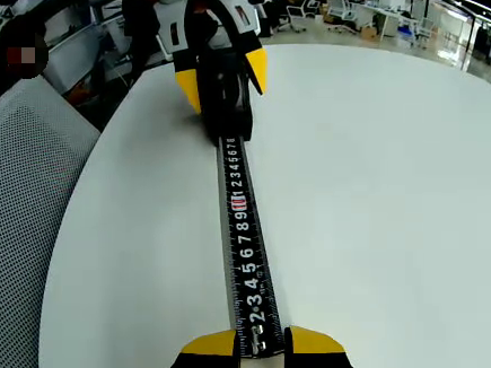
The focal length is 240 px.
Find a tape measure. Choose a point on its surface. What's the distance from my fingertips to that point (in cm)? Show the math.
Where the fingertips would meet: at (270, 320), depth ≈ 12.5 cm
Tape measure: at (259, 330), depth ≈ 11.3 cm
Forward = object depth - fingertip depth = 11.3 - 12.5 = -1.2 cm
Right of the fingertips ≈ -0.6 cm
Down from the fingertips ≈ 0.0 cm
Distance = √(forward² + right² + down²) = √((-1.2)² + (-0.6)² + 0.0²) = 1.3 cm
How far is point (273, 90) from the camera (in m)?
0.285
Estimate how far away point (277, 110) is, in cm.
25.6
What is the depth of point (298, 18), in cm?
335.2
